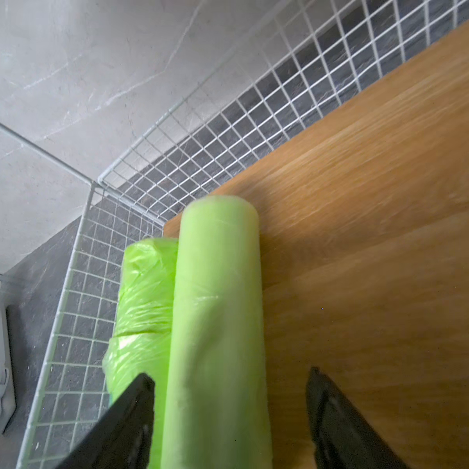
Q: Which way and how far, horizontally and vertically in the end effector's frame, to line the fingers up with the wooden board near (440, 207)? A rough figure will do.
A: You'd move 9 centimetres to the right and 5 centimetres up.
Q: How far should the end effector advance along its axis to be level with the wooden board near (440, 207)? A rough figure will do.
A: About 5 centimetres.
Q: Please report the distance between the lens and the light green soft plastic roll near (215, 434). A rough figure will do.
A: I'd say 10 centimetres.
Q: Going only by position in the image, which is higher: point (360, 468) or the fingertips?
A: The fingertips are higher in the image.
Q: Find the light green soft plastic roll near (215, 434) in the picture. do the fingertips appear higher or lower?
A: The fingertips are higher in the picture.
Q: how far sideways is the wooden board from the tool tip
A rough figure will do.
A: My estimate is 9 centimetres to the right.
